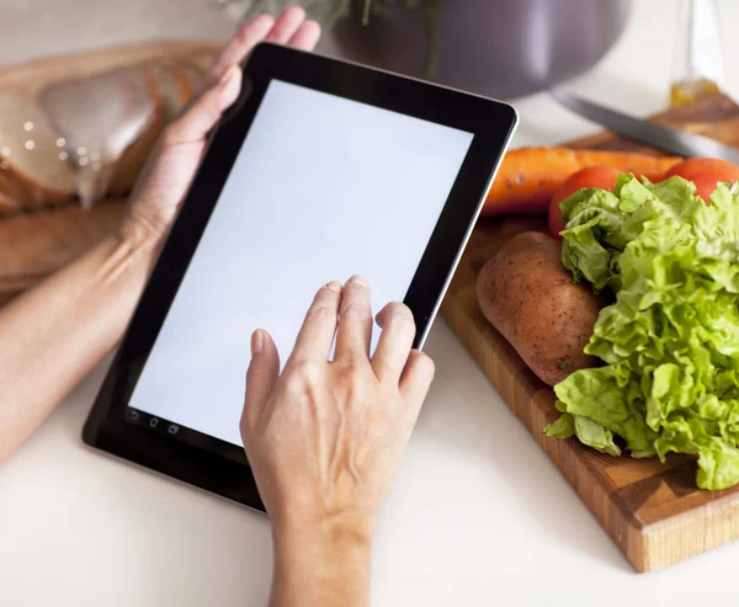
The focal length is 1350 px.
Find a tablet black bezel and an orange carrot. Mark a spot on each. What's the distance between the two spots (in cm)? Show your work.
Tablet black bezel: at (201, 206), depth: about 92.1 cm
Orange carrot: at (552, 170), depth: about 99.2 cm
Offset in the image plane: about 25.1 cm
Depth offset = 99.2 - 92.1 = 7.1 cm
Total distance = sqrt(offset in the image plane^2 + depth offset^2) = sqrt(25.1^2 + 7.1^2) = 26.1 cm
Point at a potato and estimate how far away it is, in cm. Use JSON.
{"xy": [538, 305], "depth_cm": 83.1}
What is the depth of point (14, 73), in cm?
108.7
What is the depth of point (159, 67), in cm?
111.0
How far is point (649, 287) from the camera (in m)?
0.765
